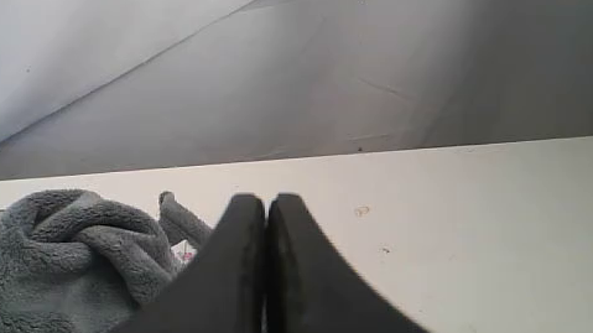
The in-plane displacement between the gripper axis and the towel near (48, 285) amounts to 0.11 metres left and 0.13 metres down.
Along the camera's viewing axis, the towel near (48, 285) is 0.33 metres out.
